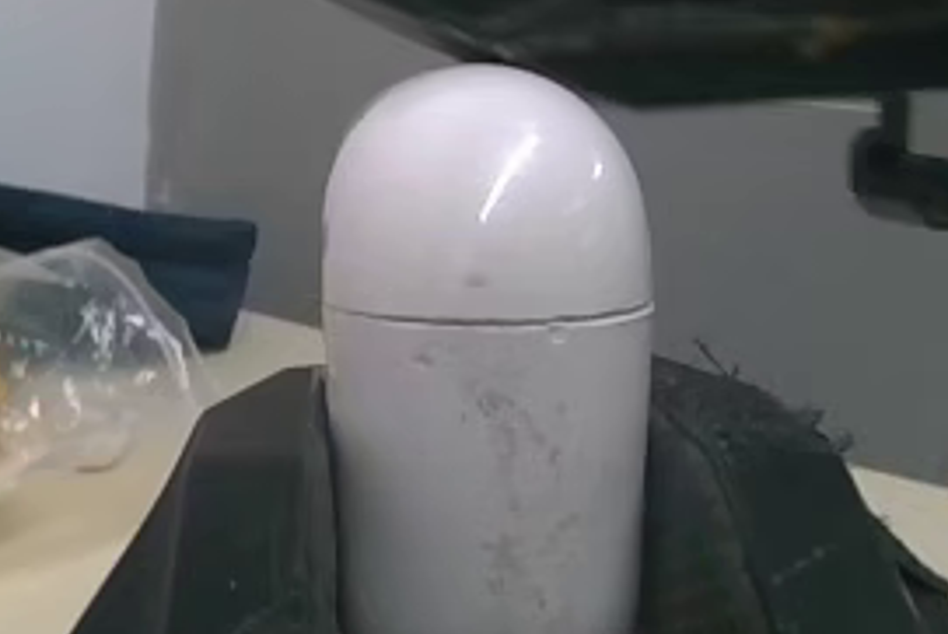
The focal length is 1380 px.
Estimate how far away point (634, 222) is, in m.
0.084
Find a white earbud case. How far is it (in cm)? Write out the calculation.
Position in the image: (484, 366)
Edges: (327, 408), (648, 408)
Span in pixels = 648 - 327 = 321 px
Real span ≈ 2.0 cm
Depth = focal length * real span / span in pixels = 1380 * 2.0 / 321 = 8.6 cm
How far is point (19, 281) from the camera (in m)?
0.473
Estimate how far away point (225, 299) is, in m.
0.734
